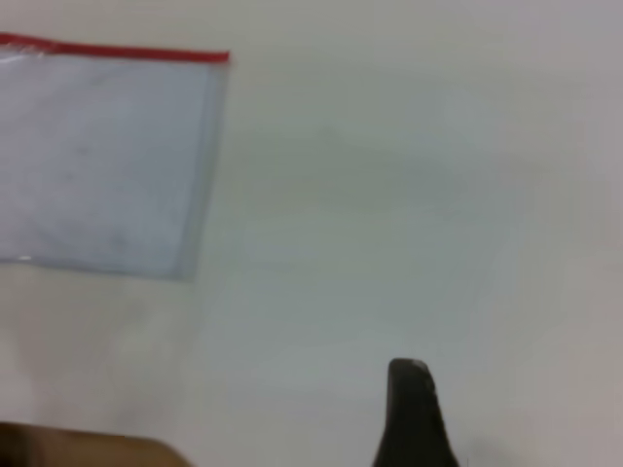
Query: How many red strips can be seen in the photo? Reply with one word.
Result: One
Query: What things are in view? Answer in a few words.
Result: A clear plastic bag, a pale surface, a black gripper finger and a brown object
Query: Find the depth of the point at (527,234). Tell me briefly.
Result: 521 mm from the camera.
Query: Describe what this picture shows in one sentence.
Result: A translucent plastic bag with a red top edge lies flat on a pale surface, with a black gripper finger and part of a brown object at the bottom of the view.
